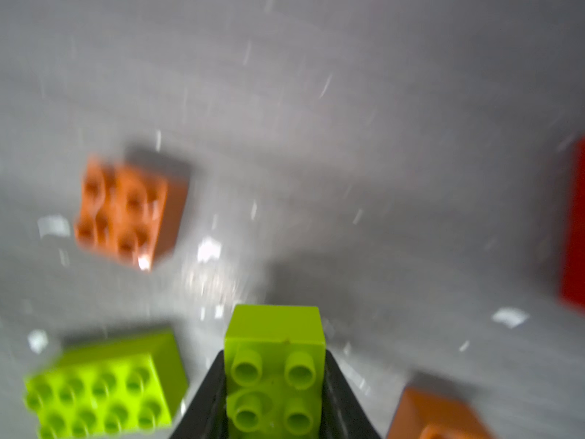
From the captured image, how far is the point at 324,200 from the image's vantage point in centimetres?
10.6

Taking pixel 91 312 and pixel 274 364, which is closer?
pixel 274 364

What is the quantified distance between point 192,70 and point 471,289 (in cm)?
14.6

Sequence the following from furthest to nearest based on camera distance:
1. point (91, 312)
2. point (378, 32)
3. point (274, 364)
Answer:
point (91, 312) > point (378, 32) > point (274, 364)

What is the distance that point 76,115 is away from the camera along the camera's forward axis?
0.102m

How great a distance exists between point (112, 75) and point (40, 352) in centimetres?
13.9

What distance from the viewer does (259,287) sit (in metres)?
0.113

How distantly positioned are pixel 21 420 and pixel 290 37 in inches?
9.23

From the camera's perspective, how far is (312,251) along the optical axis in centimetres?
11.0

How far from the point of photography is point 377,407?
122 millimetres

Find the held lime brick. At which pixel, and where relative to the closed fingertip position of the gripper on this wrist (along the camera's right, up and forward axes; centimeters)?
[274, 376], offset (0.0, 0.6, -1.9)

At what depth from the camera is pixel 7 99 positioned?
4.00 inches

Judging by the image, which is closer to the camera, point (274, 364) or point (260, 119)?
point (274, 364)

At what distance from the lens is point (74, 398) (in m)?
0.102

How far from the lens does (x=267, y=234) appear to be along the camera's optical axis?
0.109 m

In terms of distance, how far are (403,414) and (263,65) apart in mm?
155

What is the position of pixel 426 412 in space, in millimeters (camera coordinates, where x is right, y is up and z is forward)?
(57, -77, 109)

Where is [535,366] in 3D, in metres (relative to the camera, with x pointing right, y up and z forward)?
(0.107, -0.061, 0.116)
